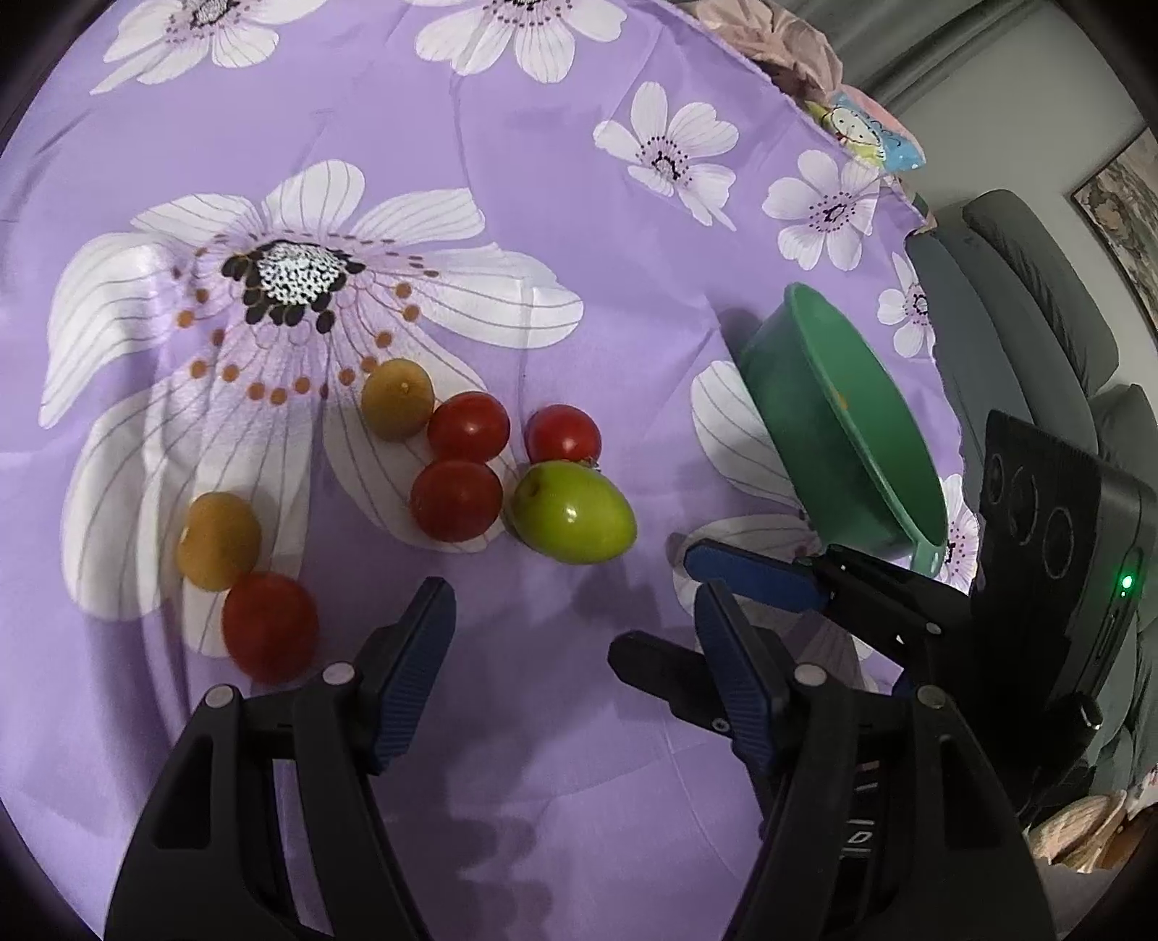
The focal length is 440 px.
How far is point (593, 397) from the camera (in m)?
0.195
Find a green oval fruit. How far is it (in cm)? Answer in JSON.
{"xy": [564, 507], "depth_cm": 13.9}
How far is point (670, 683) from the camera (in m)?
0.111
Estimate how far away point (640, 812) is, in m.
0.127
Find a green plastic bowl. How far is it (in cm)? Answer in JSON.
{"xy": [846, 436], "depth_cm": 18.4}
